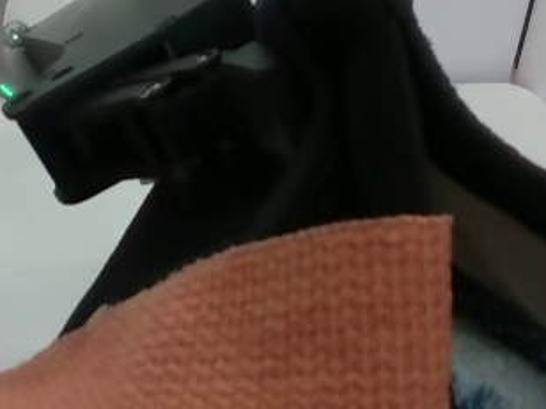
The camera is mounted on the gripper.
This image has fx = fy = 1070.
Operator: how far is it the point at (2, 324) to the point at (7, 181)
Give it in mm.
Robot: about 151 millimeters
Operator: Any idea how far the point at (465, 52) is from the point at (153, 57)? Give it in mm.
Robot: about 695 millimeters
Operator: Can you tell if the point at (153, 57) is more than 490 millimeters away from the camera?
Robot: no
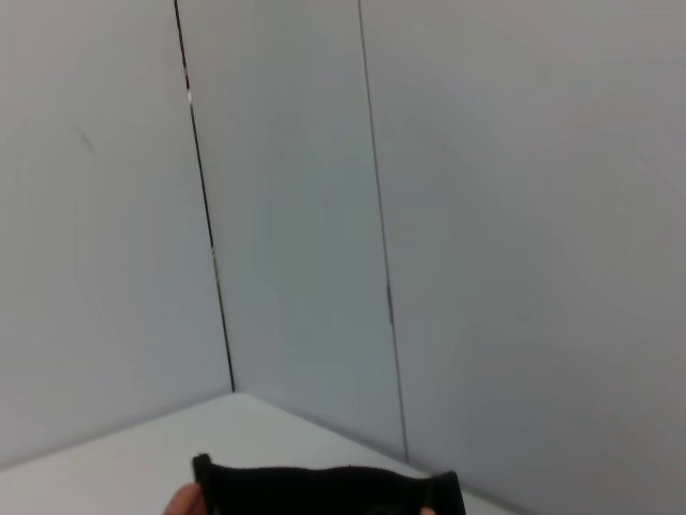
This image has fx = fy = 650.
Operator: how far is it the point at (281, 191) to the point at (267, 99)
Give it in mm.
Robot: about 119 millimeters
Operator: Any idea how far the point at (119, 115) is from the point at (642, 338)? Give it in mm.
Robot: about 741 millimeters
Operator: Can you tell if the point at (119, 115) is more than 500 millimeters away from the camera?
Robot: yes
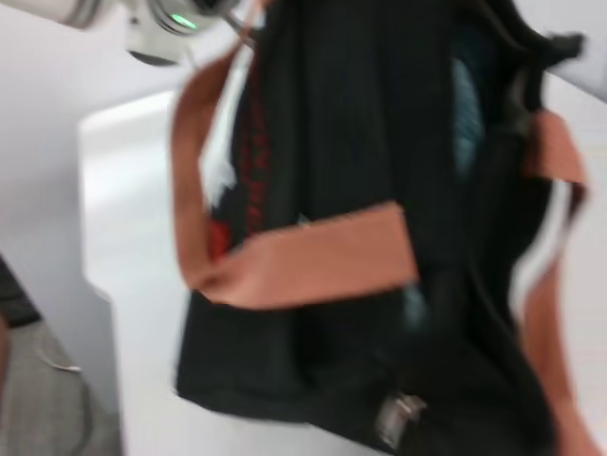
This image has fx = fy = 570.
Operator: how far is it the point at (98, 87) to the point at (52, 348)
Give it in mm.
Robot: about 882 millimeters
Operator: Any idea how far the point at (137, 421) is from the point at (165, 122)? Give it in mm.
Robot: about 493 millimeters
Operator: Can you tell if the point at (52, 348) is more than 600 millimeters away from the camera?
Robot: yes
